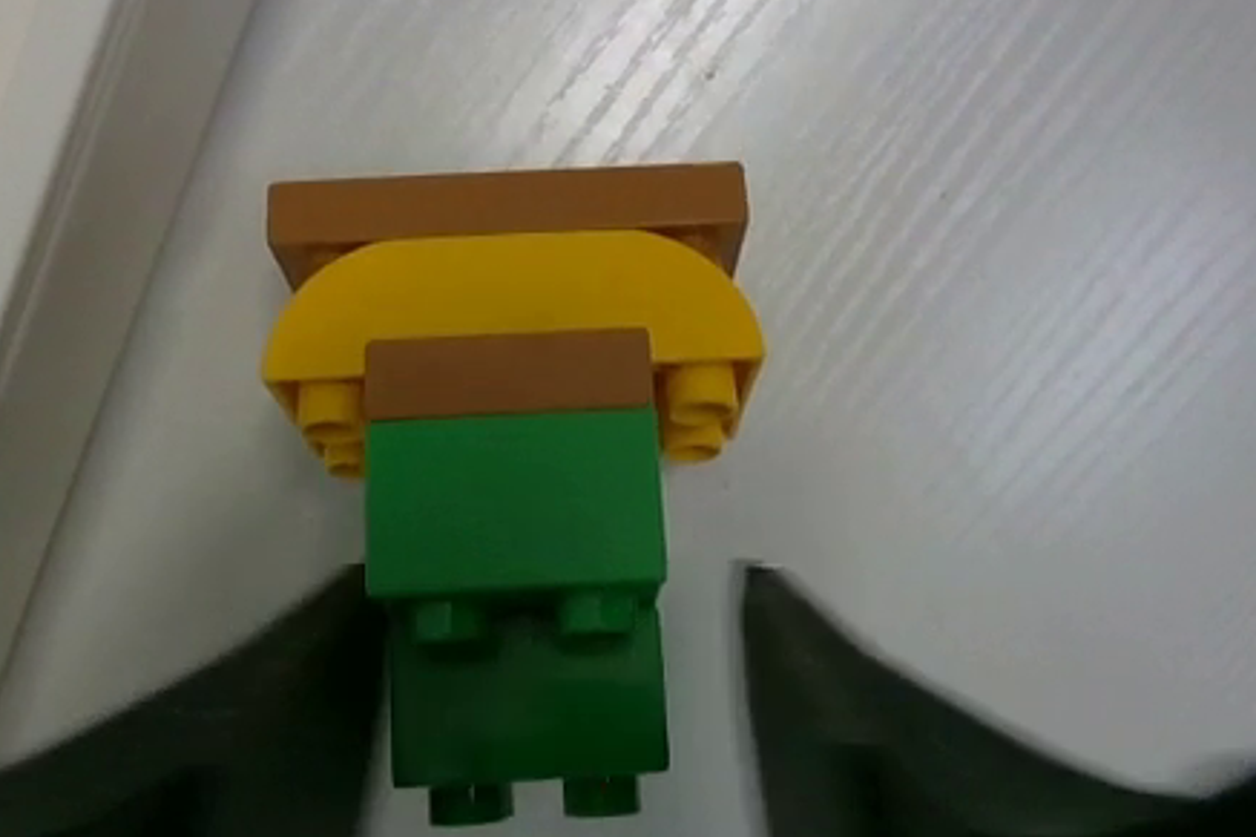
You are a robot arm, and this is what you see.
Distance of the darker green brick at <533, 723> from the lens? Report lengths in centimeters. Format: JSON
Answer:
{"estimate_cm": 12.9}
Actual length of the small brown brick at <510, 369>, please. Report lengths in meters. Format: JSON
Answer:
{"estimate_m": 0.032}
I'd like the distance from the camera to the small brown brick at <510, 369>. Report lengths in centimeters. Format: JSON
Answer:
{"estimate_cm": 12.5}
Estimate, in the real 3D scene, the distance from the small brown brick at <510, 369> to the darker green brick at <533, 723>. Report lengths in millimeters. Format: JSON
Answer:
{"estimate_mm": 40}
